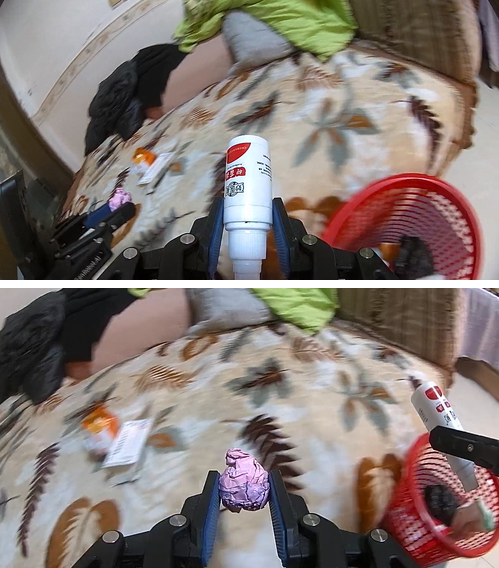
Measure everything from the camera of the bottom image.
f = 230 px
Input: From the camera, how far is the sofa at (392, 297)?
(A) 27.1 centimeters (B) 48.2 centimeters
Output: B
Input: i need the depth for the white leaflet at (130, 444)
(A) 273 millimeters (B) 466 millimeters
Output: A
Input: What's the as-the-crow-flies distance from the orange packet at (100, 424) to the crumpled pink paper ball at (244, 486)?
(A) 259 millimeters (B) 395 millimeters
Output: A
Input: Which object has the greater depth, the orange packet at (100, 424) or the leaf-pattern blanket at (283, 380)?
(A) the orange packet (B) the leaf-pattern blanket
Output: B
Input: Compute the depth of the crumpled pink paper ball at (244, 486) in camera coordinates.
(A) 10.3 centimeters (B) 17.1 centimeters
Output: A
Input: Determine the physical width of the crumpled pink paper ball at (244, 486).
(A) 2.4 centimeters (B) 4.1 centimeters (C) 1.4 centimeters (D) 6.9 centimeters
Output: A
